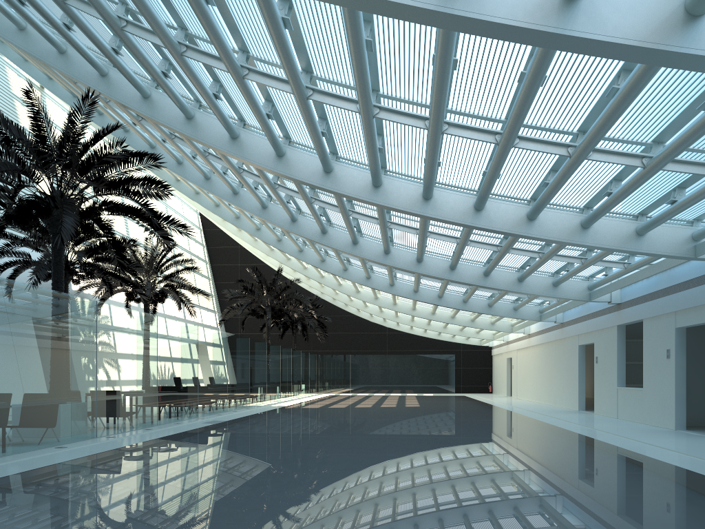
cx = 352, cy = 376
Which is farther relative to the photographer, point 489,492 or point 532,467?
point 532,467

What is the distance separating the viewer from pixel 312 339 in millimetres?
42421

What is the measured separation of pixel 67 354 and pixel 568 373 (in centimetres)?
1722

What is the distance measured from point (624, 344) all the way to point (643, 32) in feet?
43.9

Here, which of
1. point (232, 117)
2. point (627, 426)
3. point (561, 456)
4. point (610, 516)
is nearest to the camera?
point (610, 516)

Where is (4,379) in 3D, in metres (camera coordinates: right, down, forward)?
(-5.16, 0.04, 8.91)

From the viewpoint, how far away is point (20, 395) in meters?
9.29

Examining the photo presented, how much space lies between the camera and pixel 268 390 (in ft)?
85.6

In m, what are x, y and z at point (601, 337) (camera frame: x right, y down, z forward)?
(7.57, -1.17, 18.26)

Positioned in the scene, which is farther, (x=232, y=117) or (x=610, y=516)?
(x=232, y=117)

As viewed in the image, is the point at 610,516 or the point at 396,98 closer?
the point at 610,516

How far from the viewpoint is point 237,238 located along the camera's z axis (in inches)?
1423

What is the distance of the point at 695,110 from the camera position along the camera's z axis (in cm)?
685

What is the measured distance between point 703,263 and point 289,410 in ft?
46.1

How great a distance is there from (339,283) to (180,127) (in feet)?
58.2

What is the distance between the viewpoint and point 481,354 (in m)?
41.4

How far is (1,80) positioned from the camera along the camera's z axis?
852 inches

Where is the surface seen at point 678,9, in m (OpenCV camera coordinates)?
(2.56, -2.87, 4.71)

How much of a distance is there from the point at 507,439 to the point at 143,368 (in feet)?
26.7

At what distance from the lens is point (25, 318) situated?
9.39 m

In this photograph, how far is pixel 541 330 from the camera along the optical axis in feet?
86.3

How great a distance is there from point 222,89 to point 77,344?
16.8 ft

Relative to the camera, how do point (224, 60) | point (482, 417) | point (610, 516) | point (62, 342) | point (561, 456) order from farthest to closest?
1. point (482, 417)
2. point (62, 342)
3. point (561, 456)
4. point (224, 60)
5. point (610, 516)
